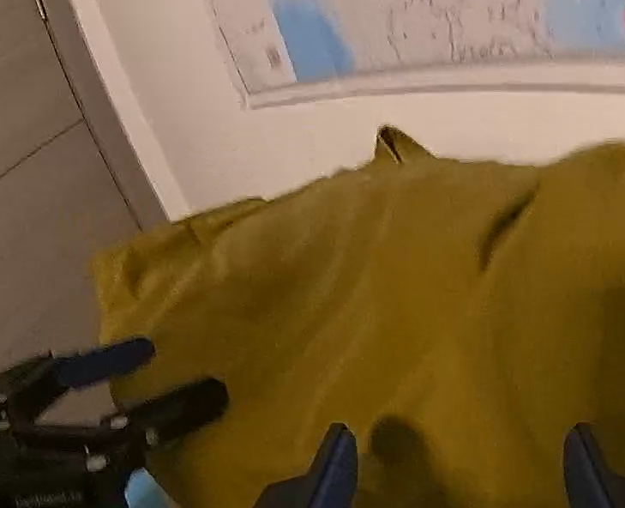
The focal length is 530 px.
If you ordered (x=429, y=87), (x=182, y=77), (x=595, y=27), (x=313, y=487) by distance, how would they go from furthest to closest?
1. (x=182, y=77)
2. (x=429, y=87)
3. (x=595, y=27)
4. (x=313, y=487)

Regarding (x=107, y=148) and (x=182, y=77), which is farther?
(x=107, y=148)

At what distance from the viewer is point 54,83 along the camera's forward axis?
117.3cm

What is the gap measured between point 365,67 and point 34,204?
1.108 meters

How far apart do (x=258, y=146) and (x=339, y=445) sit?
2.024ft

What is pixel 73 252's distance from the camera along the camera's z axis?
4.208 feet

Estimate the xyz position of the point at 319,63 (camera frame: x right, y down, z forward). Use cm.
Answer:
(-0.1, -16.8, 45.2)

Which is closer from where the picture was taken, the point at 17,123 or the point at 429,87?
the point at 429,87

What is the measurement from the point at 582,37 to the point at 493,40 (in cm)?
6.2

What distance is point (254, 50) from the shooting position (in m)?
0.547

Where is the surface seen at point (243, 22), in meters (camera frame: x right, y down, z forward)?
(-0.087, -0.247, 0.532)

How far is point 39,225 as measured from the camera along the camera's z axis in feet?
4.023

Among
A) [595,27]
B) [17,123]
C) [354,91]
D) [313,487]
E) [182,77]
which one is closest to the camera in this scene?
[313,487]

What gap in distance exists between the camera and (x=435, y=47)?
1.048 ft

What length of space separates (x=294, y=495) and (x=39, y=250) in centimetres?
135.1

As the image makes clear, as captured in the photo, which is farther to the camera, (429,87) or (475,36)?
(429,87)

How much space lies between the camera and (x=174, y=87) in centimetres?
89.5

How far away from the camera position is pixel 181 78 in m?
0.828

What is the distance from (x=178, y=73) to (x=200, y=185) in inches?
12.51

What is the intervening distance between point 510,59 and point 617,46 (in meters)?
0.073

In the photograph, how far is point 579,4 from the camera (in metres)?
0.213

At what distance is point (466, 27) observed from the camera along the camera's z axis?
0.941ft

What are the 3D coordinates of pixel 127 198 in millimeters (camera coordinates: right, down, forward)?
(-496, -151, 1338)
